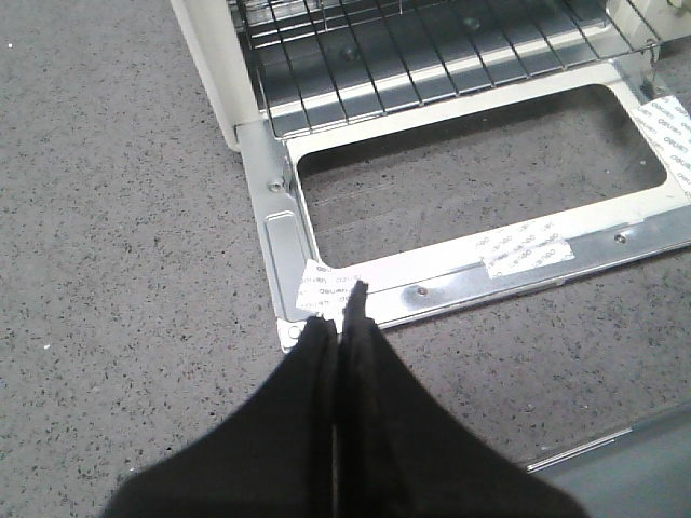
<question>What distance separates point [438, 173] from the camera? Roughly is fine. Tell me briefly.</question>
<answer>The distance from the camera to point [438, 173] is 38 cm.</answer>
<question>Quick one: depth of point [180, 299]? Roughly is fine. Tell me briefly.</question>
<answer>The scene depth at point [180, 299] is 34 cm.</answer>
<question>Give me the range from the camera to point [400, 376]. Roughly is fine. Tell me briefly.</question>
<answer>Measured from the camera, point [400, 376] is 9 cm away.</answer>
